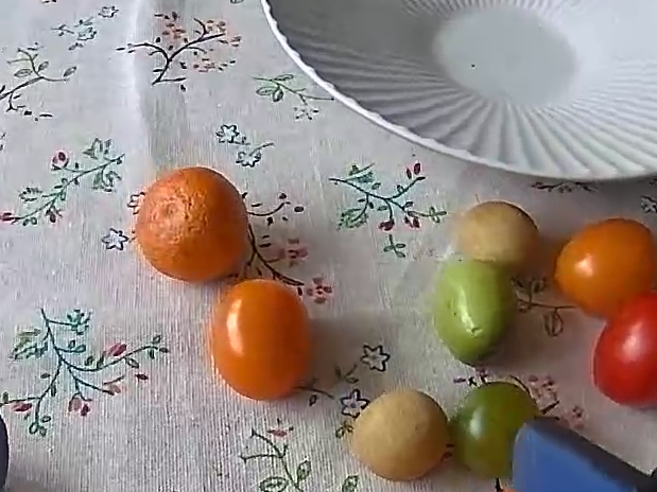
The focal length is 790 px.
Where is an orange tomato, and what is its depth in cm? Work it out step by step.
Location: (258, 332)
Edge pixels: (260, 280), (260, 400)
Size in pixels = 400 - 280 = 120 px
Real size ≈ 3.5 cm
Depth = focal length * real size / size in pixels = 790 * 3.5 / 120 = 23.0 cm
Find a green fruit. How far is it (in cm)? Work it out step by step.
Location: (494, 413)
Edge pixels: (470, 470), (510, 381)
Size in pixels = sqrt((510 - 470)^2 + (470 - 381)^2) = 98 px
Real size ≈ 2.7 cm
Depth = focal length * real size / size in pixels = 790 * 2.7 / 98 = 21.8 cm
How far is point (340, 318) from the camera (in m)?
0.25
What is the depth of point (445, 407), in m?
0.23
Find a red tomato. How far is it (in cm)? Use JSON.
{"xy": [653, 351], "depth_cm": 20.9}
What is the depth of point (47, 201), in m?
0.29
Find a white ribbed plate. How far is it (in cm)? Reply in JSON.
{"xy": [517, 25], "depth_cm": 33.5}
